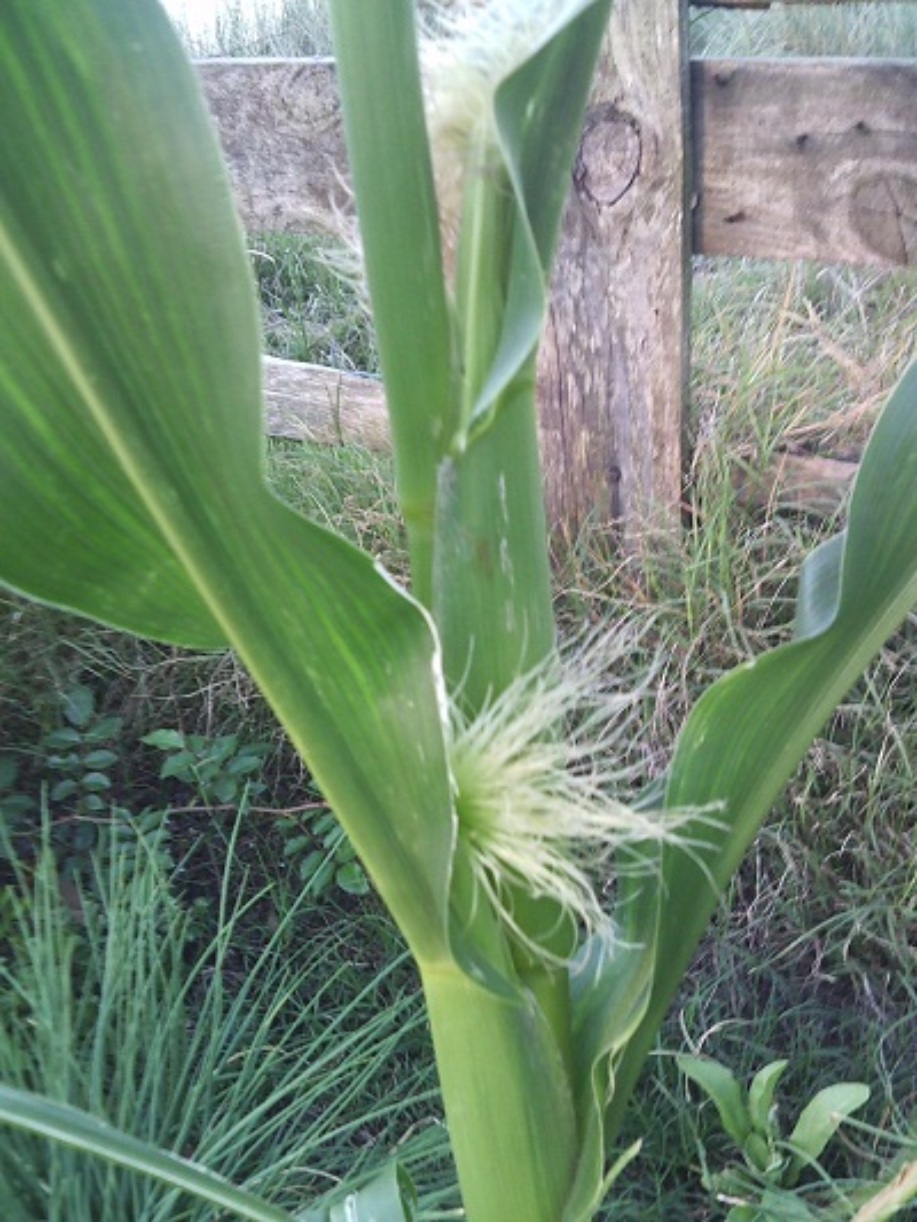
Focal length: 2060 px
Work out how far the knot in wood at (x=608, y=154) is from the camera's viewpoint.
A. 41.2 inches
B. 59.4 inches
B. 59.4 inches

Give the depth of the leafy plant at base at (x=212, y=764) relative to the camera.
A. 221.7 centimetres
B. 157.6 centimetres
B. 157.6 centimetres

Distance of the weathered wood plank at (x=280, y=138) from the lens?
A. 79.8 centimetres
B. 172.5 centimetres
B. 172.5 centimetres

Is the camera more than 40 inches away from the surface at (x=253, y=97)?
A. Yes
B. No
A. Yes

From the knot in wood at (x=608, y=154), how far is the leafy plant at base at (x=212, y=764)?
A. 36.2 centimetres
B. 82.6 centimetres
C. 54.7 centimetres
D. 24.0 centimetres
C. 54.7 centimetres

